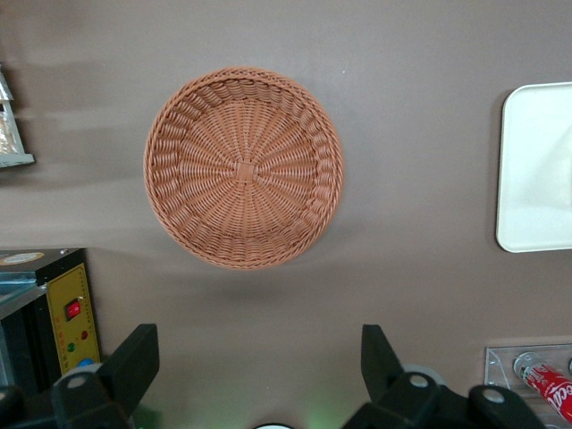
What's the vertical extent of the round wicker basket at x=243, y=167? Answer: roughly 55 mm
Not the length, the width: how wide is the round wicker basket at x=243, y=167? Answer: roughly 290 mm
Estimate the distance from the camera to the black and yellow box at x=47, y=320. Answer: roughly 497 mm
